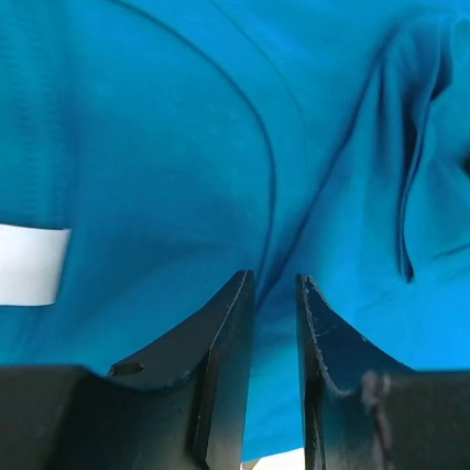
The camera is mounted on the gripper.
1. Lateral offset, tool tip to the white label?
Maybe 3 inches to the left.
2. How far does the hand need to go straight ahead to be even with the teal cloth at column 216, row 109?
Something like 2 inches.
3. Do we move right or left to line up with the teal cloth?
It's left for the teal cloth.
